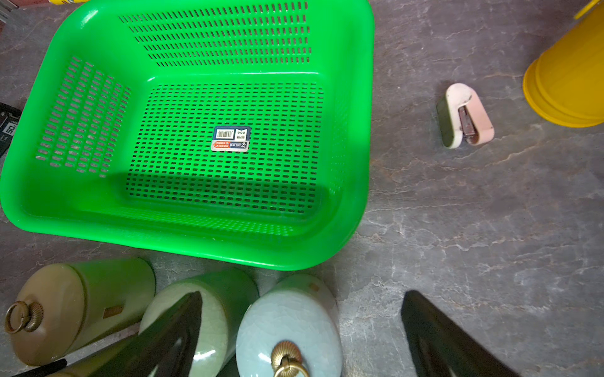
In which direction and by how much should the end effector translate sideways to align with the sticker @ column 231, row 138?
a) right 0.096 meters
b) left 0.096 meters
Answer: b
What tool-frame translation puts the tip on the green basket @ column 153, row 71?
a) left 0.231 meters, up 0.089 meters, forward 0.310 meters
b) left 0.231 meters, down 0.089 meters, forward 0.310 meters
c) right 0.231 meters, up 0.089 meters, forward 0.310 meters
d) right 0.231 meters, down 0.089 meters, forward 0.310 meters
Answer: a
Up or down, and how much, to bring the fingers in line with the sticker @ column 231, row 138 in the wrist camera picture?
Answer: Up 0.011 meters
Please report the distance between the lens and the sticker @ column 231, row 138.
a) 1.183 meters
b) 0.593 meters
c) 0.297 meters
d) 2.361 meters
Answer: c
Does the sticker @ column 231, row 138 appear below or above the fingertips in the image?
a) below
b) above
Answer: b
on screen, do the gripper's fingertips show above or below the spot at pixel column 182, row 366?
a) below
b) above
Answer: b
